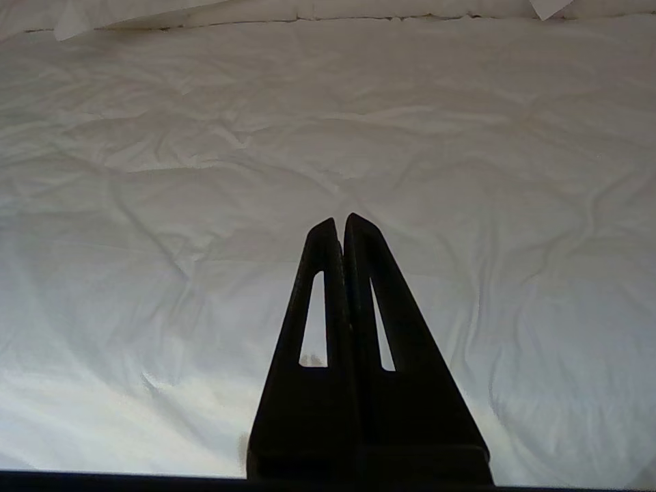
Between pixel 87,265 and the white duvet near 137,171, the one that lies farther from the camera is the white duvet near 137,171.
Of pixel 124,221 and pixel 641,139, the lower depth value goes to pixel 124,221.
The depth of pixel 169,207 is 53.8 cm.
